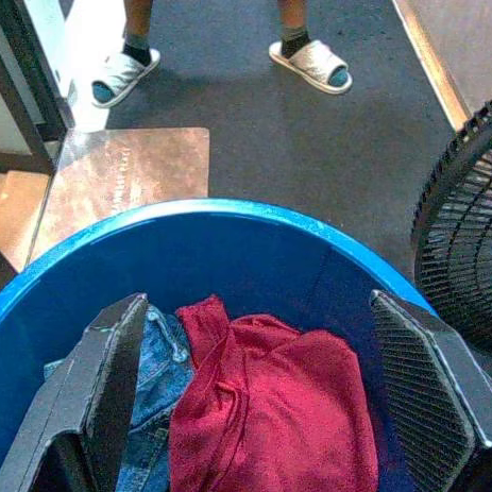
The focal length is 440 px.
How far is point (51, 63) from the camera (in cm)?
102.7
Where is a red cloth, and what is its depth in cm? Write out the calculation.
Pixel: (270, 425)
Endpoints: (179, 403), (366, 403)
Size in the image = 366 - 179 = 187 px
Physical size: about 14.1 cm
Depth = focal length * physical size / size in the image = 440 * 14.1 / 187 = 33.2 cm
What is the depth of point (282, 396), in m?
0.352
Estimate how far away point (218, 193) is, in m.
1.014
